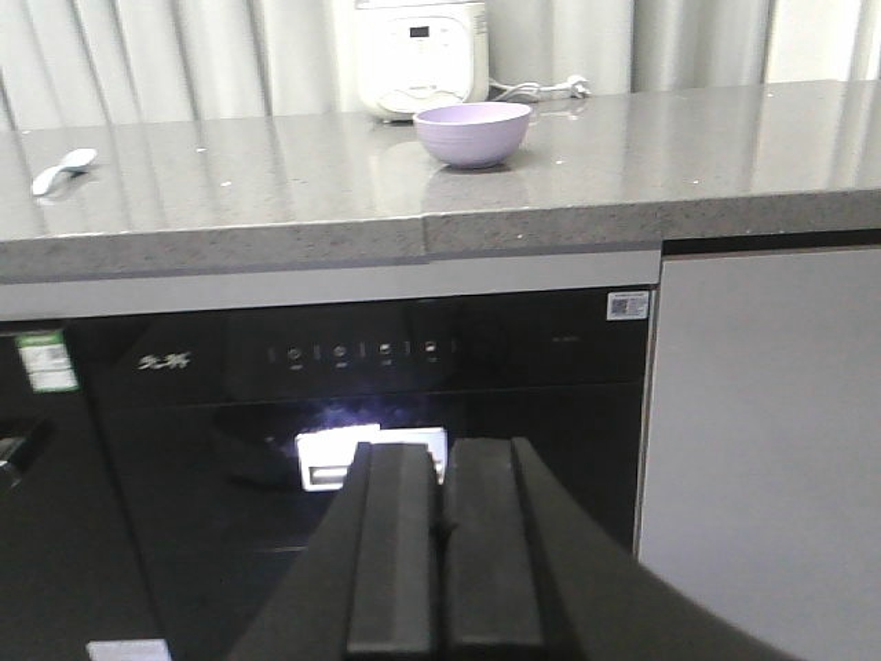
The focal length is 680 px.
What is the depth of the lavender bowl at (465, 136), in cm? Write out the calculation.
True size ≈ 11.6 cm
Edges: (420, 140), (524, 132)
Size in pixels = √((524 − 420)² + (140 − 132)²) = 104 px
Depth = focal length × true size ÷ size in pixels = 680 × 11.6 ÷ 104 = 75.8 cm
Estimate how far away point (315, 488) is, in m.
0.785
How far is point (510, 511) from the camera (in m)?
0.095
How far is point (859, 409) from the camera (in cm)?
72.6
